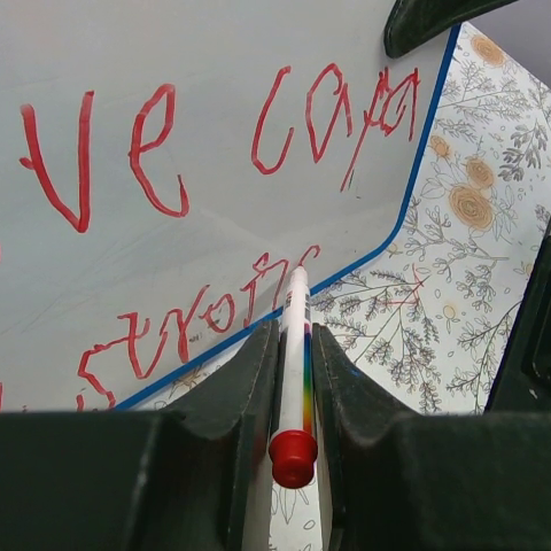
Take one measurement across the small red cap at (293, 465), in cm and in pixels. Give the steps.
True size ~ 1.1 cm
Opposite edges: (293, 431), (293, 488)
Size in the image = 488 - 431 = 57 px
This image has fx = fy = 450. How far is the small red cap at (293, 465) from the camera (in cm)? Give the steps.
Depth = focal length * true size / size in the image = 450 * 1.1 / 57 = 8.7 cm
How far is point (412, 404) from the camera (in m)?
0.248
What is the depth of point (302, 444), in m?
0.093
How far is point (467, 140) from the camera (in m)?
0.370
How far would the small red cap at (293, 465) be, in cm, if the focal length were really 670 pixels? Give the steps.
Depth = focal length * true size / size in the image = 670 * 1.1 / 57 = 12.9 cm
